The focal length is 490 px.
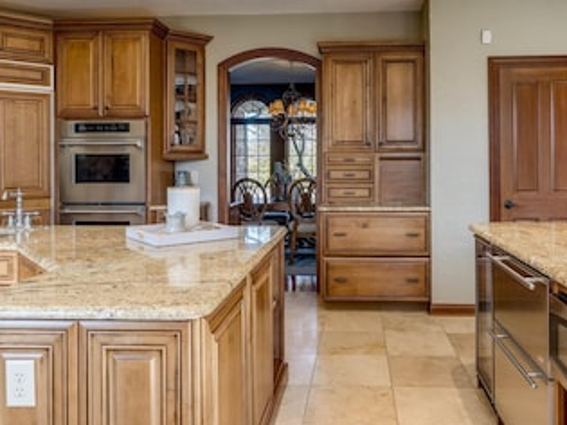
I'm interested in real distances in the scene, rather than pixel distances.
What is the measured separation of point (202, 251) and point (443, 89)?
2642mm

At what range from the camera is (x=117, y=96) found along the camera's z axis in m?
4.29

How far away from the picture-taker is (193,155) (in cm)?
467

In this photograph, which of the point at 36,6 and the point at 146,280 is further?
the point at 36,6

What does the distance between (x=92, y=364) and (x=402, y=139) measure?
11.1 ft

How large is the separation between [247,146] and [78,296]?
7.89 meters

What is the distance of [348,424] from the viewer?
2383 mm

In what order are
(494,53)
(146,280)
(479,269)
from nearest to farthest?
(146,280) < (479,269) < (494,53)

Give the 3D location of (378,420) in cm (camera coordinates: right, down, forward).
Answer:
(46, 98, 241)

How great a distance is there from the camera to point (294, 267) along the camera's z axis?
582 cm

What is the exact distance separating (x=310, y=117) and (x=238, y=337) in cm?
688

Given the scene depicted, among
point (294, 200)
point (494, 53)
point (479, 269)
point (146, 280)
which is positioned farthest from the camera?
point (294, 200)

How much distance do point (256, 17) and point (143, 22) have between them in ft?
3.53

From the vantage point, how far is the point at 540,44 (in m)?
3.63

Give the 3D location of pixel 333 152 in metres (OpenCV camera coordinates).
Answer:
(0.46, -0.54, 4.29)

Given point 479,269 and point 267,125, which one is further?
point 267,125

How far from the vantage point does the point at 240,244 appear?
2172mm

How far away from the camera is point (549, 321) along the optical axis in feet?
5.21

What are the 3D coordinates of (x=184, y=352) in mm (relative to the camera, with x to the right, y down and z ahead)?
(-241, 343, 1306)

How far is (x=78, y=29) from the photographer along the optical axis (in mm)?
4267

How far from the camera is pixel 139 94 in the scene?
168 inches

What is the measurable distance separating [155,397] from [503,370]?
59.1 inches

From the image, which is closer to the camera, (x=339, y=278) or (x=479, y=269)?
(x=479, y=269)
